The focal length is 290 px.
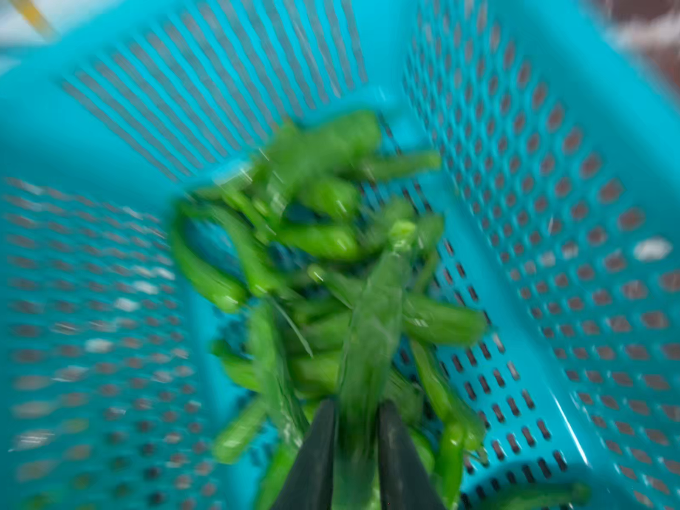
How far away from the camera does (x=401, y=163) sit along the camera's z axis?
192 mm

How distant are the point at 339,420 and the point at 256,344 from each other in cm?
9.2

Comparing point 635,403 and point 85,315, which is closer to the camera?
point 635,403

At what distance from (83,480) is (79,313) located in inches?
3.02

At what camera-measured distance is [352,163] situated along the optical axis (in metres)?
0.194

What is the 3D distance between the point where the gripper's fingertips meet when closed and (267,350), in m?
0.080

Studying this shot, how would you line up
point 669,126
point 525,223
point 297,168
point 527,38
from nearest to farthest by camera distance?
point 669,126, point 527,38, point 525,223, point 297,168

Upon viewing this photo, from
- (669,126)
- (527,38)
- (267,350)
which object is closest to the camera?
(669,126)

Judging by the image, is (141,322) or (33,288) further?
(141,322)

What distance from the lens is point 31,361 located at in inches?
5.61

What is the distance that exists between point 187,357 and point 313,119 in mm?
190

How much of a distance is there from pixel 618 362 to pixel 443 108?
152 millimetres

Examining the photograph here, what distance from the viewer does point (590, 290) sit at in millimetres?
119

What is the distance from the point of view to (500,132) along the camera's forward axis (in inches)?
5.41

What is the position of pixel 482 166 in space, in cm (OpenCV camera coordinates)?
(8.1, -4.7, 15.8)

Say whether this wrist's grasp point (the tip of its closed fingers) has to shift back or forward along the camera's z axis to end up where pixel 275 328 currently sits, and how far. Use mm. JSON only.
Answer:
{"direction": "forward", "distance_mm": 73}

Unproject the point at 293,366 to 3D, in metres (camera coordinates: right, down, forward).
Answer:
(-0.026, 0.059, 0.166)

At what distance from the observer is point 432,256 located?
183 mm

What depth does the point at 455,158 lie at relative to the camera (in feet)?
0.591

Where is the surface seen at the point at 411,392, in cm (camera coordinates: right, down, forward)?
(4.0, 7.2, 16.0)

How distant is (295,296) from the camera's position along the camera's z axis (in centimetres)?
18.6

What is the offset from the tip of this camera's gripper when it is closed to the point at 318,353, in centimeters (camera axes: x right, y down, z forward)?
(-1.8, 0.4, 7.2)

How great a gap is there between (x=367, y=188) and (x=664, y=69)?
0.705 feet

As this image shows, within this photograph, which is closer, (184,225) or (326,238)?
(326,238)

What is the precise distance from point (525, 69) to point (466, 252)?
10.0 cm

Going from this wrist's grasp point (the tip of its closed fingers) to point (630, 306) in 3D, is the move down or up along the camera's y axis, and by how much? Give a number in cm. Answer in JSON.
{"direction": "up", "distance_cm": 3.1}

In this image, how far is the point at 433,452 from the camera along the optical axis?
147 millimetres
